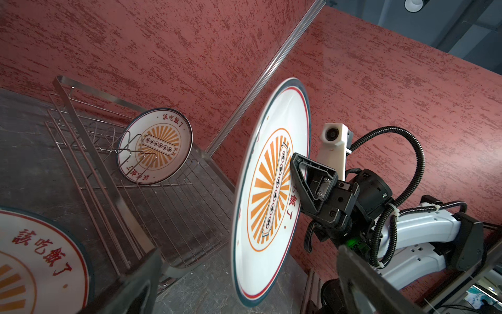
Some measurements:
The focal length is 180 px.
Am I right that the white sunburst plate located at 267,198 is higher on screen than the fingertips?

Yes.

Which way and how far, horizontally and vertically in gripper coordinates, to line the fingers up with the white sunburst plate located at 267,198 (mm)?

Right by 19 millimeters, down by 20 millimeters.

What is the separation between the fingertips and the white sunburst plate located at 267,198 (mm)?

75 millimeters.

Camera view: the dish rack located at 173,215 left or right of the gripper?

Left.

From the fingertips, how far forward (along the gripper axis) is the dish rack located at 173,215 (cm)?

25.8 centimeters.

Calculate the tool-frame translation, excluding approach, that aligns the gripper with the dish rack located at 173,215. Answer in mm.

Left by 176 millimeters, down by 218 millimeters.

